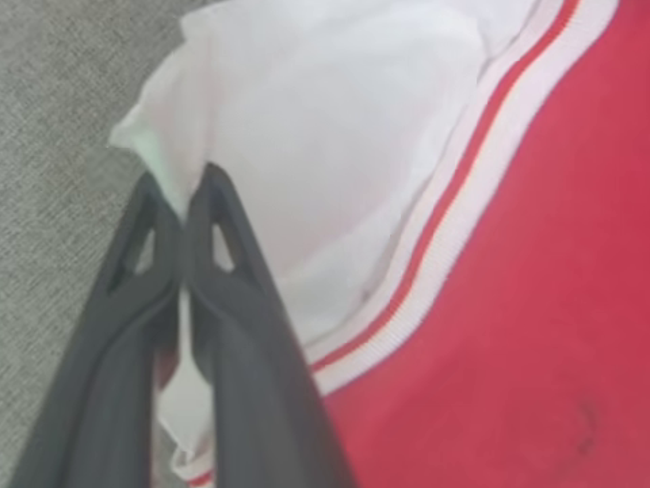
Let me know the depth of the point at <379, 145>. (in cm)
about 18.6 centimeters

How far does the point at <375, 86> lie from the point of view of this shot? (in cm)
about 18.4 centimeters

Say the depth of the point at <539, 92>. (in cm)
about 19.3 centimeters

